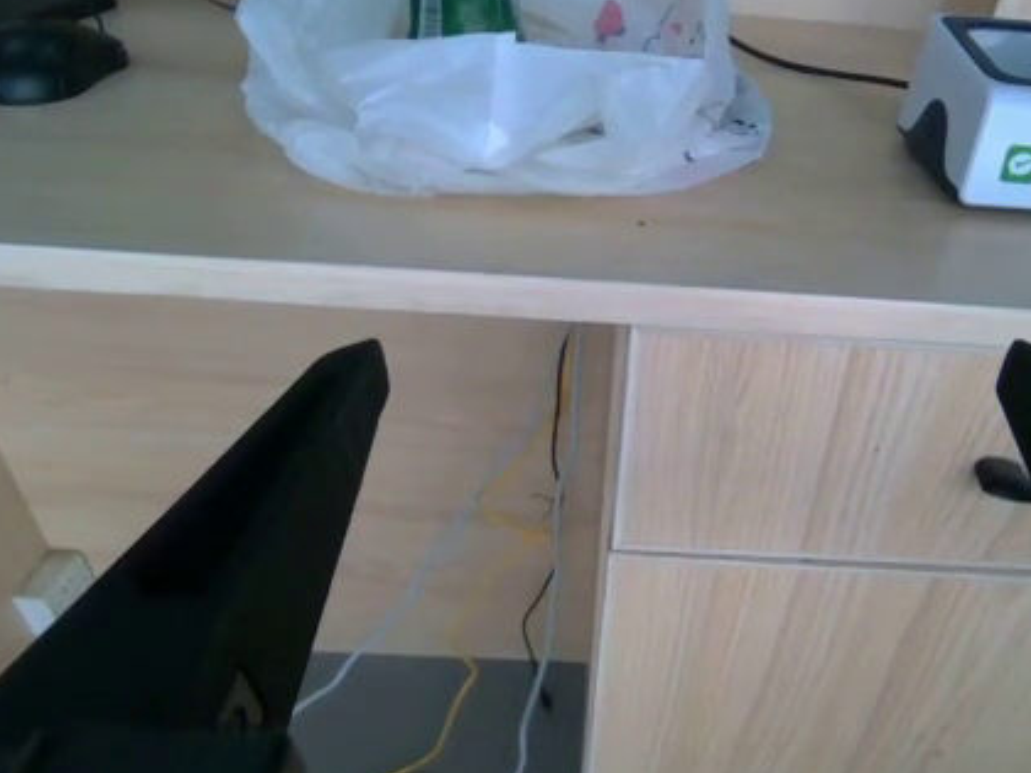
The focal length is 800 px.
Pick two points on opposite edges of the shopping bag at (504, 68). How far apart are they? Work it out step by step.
True size ≈ 23.6 cm
Opposite edges: (246, 68), (737, 68)
Apparent size = 737 − 246 = 491 px
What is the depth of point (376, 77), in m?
0.26
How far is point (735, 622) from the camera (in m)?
0.42
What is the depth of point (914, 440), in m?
0.35
